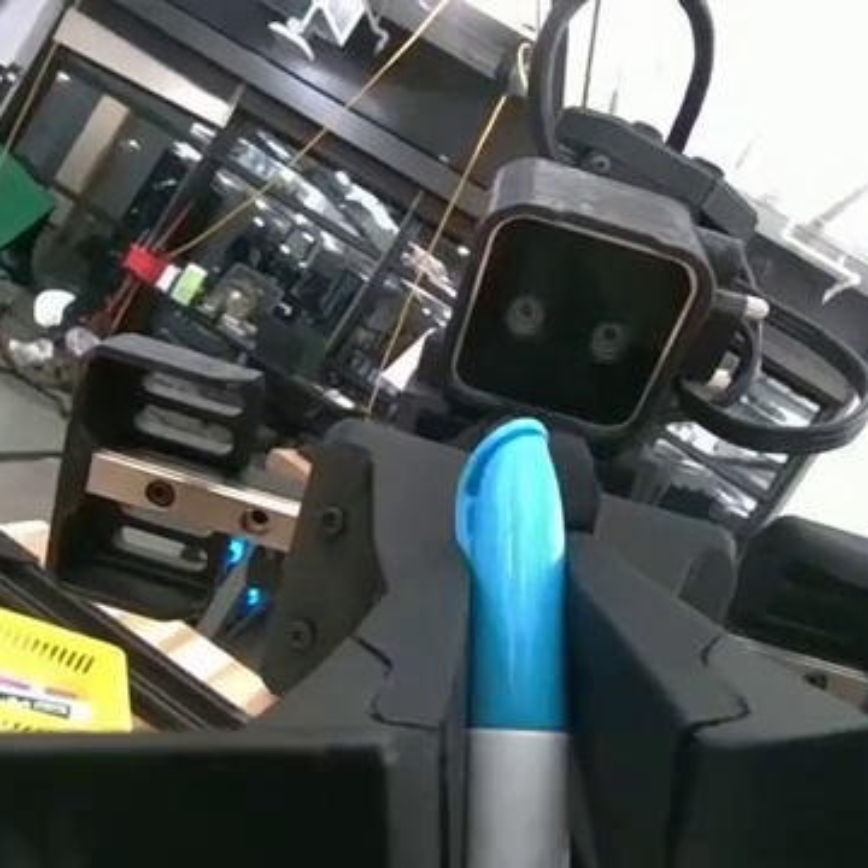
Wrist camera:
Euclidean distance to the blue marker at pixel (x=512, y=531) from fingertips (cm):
1.7
